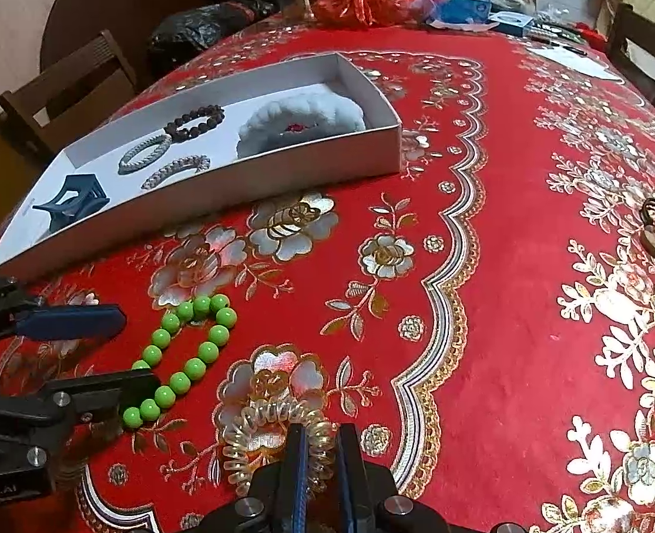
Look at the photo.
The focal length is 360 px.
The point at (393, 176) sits 226 millimeters from the camera.
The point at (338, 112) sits 211 millimeters from the camera.
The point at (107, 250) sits 227 millimeters from the camera.
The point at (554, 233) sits 179 millimeters from the camera.
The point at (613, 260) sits 161 millimeters from the camera.
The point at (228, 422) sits 132 millimeters from the camera.
